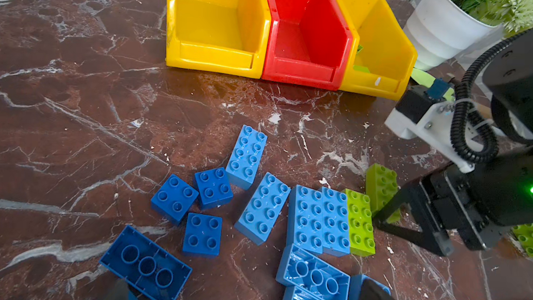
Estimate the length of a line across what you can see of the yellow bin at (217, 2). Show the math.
True size ≈ 12.0 cm
Edge pixels: (167, 2), (269, 11)
Apparent size = √((269 − 167)² + (11 − 2)²) = 102 px
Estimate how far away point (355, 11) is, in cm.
44.8
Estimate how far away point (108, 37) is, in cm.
31.6
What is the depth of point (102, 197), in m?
0.228
